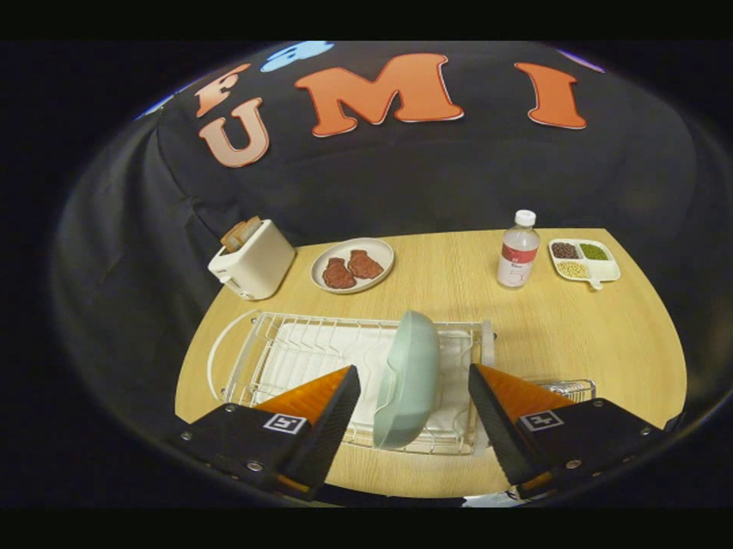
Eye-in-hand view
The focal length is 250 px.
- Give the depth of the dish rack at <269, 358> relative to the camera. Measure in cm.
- 44.1 cm
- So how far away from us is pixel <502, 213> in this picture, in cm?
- 52.7 cm
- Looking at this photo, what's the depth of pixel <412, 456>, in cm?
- 25.0 cm
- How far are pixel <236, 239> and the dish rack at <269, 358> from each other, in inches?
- 12.2 in
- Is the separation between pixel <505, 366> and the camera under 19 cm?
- no
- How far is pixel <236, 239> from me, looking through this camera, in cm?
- 52.2 cm
